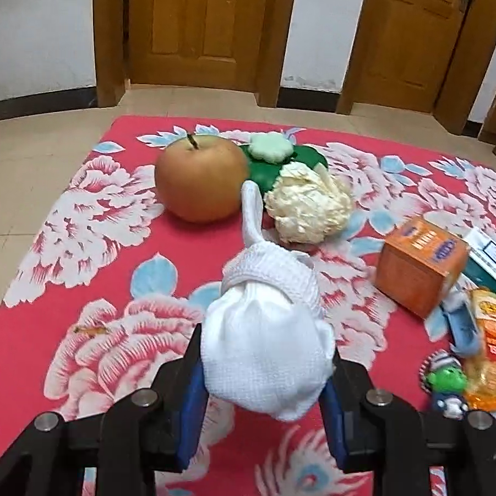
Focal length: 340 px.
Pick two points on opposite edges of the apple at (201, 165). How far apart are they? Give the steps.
Physical size: about 6.6 cm
Opposite edges: (198, 223), (203, 134)
Size in the image = sqrt((203 - 198)^2 + (223 - 134)^2) = 89 px
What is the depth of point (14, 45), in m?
1.175
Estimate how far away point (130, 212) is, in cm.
25.9
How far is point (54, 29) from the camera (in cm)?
119.3
